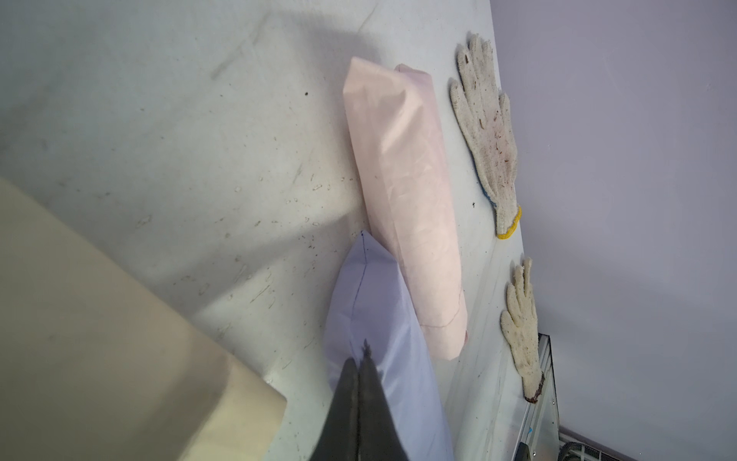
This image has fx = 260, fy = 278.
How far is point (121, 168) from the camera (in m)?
0.09
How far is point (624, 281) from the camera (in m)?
0.42
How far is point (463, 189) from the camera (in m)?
0.27
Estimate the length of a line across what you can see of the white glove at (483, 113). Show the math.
True span ≈ 22.1 cm
Edges: (462, 48), (518, 219)
Apparent span = √((518 - 462)² + (219 - 48)²) = 180 px
